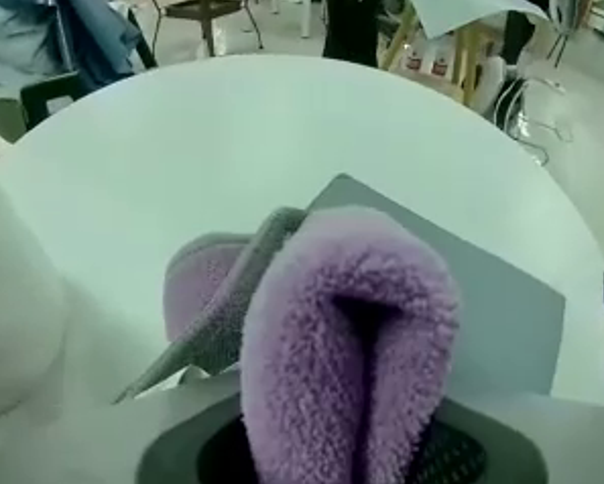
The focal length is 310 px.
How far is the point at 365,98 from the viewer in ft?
0.886

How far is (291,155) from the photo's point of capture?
0.714 feet

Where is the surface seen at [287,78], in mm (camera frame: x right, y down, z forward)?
(-17, -167, 289)

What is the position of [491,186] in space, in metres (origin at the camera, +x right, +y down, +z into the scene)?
(0.144, -0.041, 0.206)

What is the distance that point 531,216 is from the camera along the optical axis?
0.189 meters

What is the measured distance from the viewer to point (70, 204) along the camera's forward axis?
0.602 feet

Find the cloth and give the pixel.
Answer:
(352,360)

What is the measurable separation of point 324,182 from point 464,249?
9.9 cm

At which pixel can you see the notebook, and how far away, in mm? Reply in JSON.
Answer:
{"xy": [497, 299], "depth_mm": 136}

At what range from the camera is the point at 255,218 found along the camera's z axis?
0.182m

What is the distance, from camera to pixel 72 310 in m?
0.142

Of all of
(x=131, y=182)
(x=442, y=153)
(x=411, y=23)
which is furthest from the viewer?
(x=411, y=23)

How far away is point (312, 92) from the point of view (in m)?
0.273

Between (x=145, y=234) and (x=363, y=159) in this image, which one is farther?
(x=363, y=159)

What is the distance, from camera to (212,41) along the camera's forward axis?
159.6 cm

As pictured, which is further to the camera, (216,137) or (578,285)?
(216,137)

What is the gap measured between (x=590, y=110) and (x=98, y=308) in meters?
3.153

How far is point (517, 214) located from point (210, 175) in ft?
0.717

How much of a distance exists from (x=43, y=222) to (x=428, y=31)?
2.873 feet
